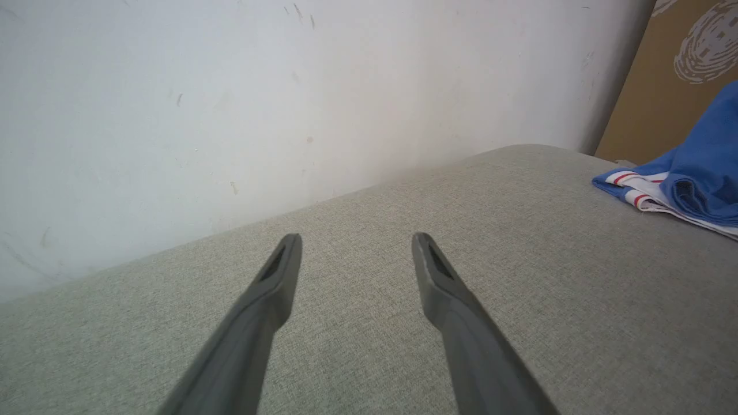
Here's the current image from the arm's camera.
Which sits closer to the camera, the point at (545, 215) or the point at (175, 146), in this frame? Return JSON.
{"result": "point at (545, 215)"}

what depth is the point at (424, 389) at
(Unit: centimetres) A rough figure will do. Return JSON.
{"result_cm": 15}

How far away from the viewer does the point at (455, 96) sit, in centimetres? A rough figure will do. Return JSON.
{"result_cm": 54}

